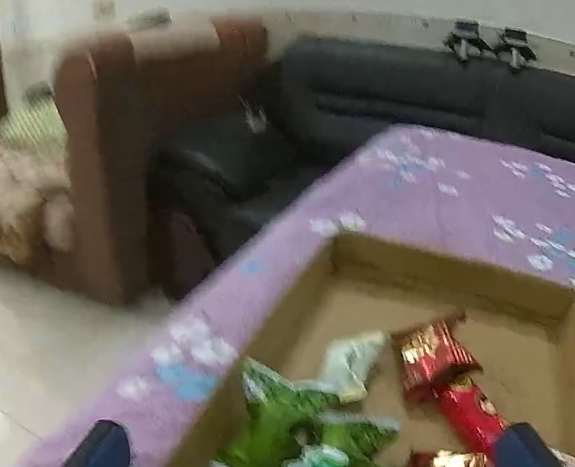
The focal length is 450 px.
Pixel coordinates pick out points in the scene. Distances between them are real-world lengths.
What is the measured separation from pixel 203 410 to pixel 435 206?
14.47 inches

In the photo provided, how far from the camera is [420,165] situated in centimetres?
59.7

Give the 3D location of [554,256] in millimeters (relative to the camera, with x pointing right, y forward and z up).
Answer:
(268, 393, -16)

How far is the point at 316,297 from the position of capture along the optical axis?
32.4cm

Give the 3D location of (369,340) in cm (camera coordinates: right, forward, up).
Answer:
(5.0, 26.5, -6.5)

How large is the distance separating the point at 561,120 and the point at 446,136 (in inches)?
34.84

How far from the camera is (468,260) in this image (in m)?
0.32

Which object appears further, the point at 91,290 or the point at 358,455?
the point at 91,290

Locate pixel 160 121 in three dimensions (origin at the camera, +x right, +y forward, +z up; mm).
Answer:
(-401, 1353, 362)

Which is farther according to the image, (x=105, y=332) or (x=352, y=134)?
(x=352, y=134)

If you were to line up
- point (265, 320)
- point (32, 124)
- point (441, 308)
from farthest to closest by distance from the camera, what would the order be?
point (32, 124), point (441, 308), point (265, 320)

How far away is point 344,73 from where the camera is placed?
1555 millimetres

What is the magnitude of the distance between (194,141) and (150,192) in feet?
0.71

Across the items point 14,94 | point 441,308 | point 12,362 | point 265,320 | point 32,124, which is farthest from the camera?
point 14,94

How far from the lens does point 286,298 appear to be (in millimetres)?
280

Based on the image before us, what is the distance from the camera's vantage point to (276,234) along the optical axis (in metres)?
0.41

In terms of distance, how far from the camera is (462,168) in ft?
2.00

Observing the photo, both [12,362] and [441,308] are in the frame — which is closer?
[441,308]

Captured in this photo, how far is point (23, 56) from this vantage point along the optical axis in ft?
8.19

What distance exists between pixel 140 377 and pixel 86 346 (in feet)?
4.10

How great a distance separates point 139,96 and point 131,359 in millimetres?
1135

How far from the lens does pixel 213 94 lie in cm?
155.7

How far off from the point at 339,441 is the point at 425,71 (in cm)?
149.7
